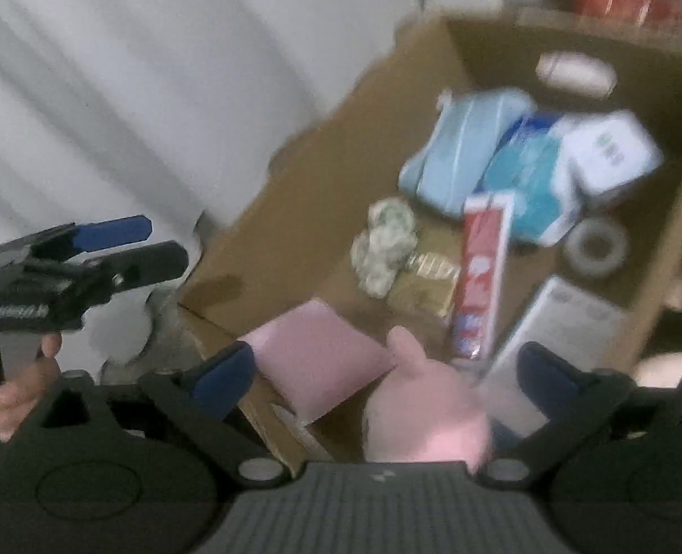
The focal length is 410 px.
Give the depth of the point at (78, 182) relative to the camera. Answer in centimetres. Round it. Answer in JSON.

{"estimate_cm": 92}

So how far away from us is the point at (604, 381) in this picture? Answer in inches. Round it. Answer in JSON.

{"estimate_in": 3}

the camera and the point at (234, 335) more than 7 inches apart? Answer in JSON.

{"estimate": true}

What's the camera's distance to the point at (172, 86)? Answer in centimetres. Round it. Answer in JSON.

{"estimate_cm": 93}

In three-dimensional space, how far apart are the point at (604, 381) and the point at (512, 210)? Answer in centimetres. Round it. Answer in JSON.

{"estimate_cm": 23}

